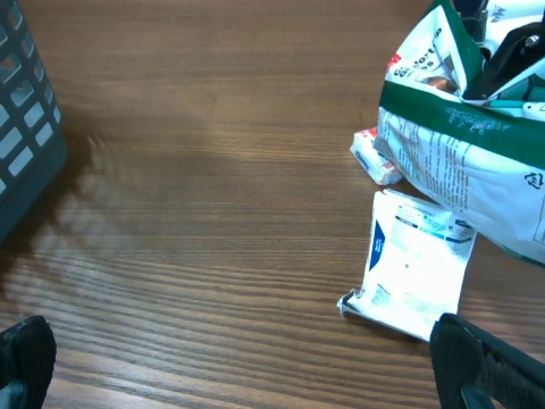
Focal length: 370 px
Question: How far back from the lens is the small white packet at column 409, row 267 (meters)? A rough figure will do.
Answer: 0.28 meters or so.

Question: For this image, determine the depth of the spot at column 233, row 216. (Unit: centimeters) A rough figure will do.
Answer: I'd say 33 centimeters.

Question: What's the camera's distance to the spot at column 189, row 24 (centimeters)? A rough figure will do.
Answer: Close to 51 centimeters.

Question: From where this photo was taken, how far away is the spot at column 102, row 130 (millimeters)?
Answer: About 387 millimeters from the camera.

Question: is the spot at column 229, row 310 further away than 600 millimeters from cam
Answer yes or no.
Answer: No.

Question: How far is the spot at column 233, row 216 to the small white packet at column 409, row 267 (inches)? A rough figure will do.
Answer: Somewhere around 6 inches.

